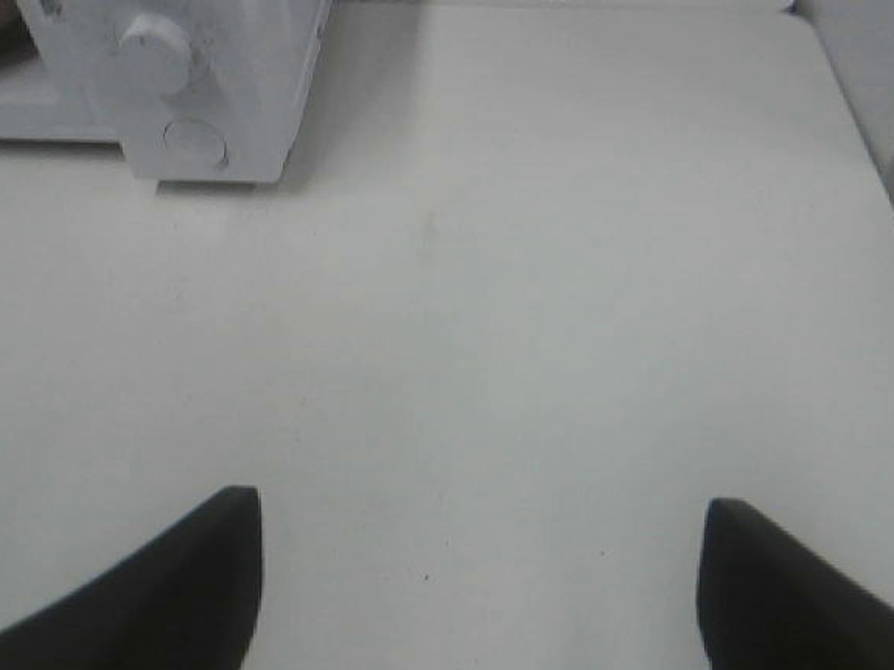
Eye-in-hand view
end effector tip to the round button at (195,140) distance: 0.377 meters
